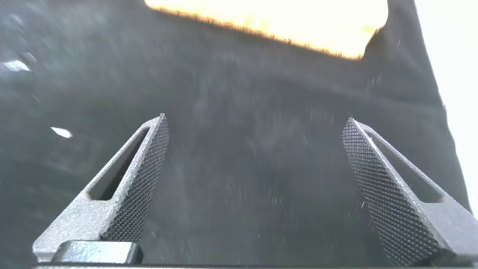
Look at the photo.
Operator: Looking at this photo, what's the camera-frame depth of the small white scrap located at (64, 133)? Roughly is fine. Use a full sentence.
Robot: Relative to the camera, the small white scrap located at (64, 133) sits at a depth of 28 cm.
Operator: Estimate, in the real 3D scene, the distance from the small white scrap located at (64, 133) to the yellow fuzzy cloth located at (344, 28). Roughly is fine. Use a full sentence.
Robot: A straight line from the small white scrap located at (64, 133) to the yellow fuzzy cloth located at (344, 28) would be 42 cm long.
